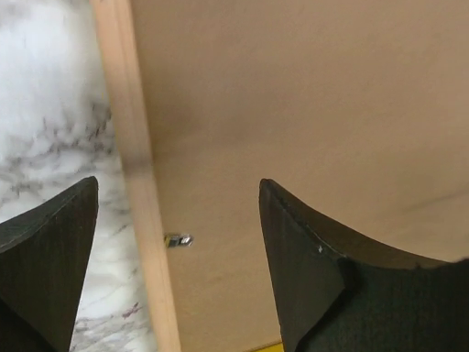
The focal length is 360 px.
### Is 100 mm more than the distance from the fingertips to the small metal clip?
Yes.

